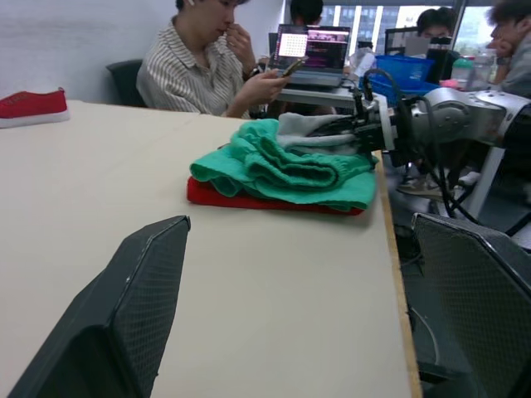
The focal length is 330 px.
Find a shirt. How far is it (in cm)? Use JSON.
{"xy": [172, 82], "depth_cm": 91.4}
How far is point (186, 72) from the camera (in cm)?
93.2
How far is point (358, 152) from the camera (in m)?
0.433
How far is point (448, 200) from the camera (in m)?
0.380
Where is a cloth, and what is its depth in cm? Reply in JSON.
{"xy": [251, 165], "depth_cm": 37.8}
